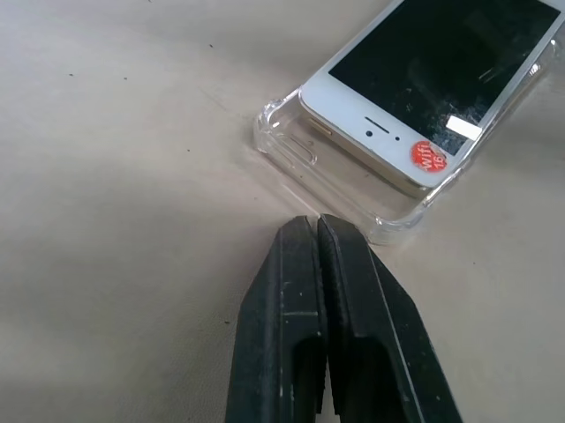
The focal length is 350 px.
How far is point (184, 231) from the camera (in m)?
0.10
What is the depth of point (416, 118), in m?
0.11
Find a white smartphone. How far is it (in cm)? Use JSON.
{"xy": [412, 92], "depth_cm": 11.6}
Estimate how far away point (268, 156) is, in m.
0.11
